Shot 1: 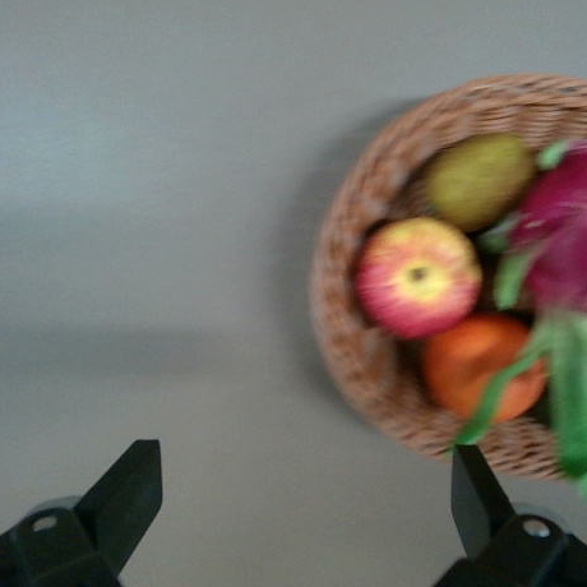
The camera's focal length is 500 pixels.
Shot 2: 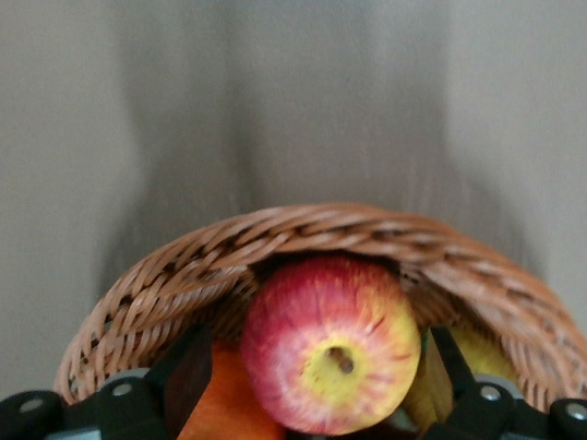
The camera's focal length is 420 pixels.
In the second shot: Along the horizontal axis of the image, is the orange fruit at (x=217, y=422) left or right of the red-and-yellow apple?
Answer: Left.
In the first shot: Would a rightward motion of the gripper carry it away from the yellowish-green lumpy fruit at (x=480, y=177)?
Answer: No.
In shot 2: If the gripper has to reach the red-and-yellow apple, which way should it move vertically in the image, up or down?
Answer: Up.
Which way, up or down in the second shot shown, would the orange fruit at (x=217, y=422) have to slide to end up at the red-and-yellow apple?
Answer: Up.
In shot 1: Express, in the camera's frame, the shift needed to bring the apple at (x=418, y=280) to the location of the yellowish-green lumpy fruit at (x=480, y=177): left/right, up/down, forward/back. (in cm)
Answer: Right by 3.6 centimetres, up by 5.8 centimetres, forward by 0.2 centimetres.
